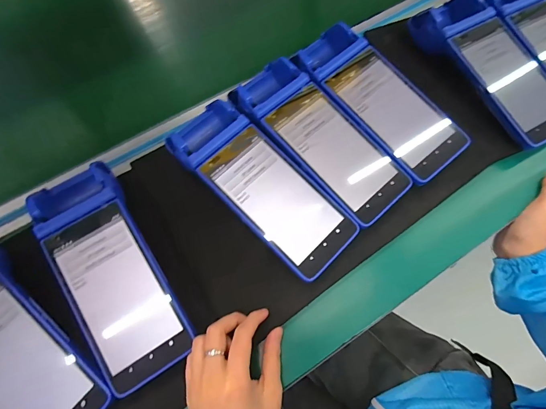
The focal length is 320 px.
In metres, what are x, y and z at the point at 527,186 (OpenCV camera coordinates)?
(0.297, -0.021, 0.369)

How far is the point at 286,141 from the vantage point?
34.2 centimetres

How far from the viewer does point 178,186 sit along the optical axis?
36.8cm

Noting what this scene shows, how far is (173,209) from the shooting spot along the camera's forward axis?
35.4cm

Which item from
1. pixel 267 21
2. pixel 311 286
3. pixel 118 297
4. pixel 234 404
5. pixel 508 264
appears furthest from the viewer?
pixel 267 21

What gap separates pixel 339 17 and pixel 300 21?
0.118m

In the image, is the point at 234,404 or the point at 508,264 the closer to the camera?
the point at 234,404

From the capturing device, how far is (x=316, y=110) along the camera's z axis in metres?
0.357

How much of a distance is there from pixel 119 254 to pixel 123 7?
908 millimetres

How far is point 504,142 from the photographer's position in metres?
0.368

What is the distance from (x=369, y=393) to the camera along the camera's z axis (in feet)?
1.407

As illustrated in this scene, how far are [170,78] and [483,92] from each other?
0.950 metres

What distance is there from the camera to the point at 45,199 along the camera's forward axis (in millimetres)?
312

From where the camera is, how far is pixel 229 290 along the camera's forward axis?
0.314m

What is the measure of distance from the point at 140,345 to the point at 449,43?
1.539 feet

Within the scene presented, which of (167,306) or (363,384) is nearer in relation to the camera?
(167,306)

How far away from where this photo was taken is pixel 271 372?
10.97 inches

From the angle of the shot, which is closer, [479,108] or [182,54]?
[479,108]

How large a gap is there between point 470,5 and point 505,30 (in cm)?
5.9

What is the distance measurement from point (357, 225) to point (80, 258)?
268mm

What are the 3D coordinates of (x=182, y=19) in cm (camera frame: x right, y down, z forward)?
(-28.0, -57.6, 98.2)

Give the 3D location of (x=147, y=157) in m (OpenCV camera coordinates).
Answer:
(-0.153, -0.057, 0.385)

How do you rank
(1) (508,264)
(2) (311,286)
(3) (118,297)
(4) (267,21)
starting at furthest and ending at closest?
1. (4) (267,21)
2. (1) (508,264)
3. (2) (311,286)
4. (3) (118,297)
